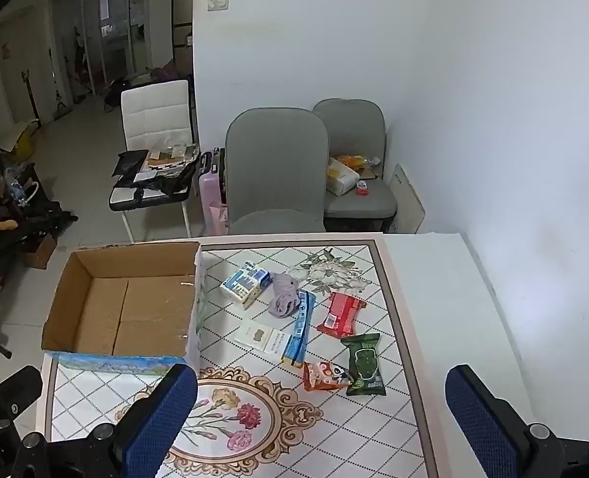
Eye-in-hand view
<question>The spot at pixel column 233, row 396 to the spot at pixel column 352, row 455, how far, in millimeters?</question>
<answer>253 millimeters.</answer>
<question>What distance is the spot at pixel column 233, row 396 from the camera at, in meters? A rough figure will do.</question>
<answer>0.50 meters.</answer>
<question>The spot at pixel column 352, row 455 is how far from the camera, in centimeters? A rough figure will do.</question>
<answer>43 centimeters.</answer>
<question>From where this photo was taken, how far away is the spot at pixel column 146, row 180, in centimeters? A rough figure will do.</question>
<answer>136 centimeters.</answer>
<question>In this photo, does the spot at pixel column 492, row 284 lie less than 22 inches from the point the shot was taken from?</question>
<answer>No.</answer>
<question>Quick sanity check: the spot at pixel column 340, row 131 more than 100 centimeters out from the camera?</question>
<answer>Yes.</answer>
